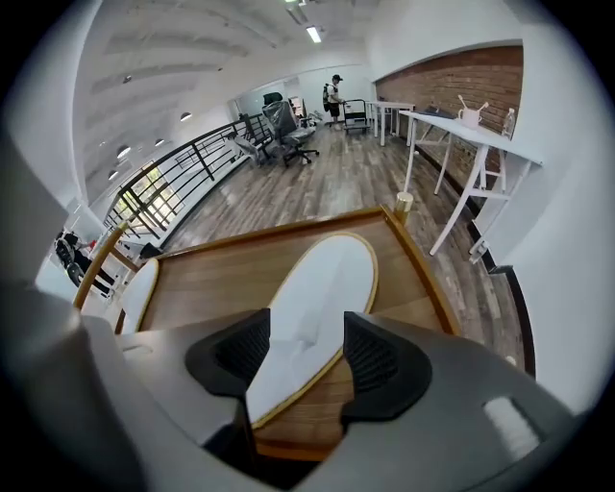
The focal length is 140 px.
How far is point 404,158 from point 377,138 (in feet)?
4.076

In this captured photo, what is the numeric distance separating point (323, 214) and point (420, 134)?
2.227 meters

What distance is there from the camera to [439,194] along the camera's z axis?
113.5 centimetres

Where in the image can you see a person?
[332,97]

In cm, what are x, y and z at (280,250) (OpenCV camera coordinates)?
(-4.3, 1.5, 22.5)

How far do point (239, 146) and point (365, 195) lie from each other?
233.5cm

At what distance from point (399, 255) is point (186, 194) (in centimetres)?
317.1

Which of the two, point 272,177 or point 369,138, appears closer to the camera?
point 272,177

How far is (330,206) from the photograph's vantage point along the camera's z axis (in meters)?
1.355

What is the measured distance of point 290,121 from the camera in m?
2.022

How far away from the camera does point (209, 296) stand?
195 mm

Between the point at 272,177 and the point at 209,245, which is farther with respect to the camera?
the point at 272,177

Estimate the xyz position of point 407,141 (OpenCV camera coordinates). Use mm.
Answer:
(1827, -1804, 2028)

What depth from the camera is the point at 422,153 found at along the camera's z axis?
5.654 feet

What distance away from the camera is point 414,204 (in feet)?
3.700

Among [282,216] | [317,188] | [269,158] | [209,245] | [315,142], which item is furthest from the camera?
[315,142]

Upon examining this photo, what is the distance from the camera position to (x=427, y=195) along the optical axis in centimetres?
116.6

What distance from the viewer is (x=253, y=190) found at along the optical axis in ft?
6.403
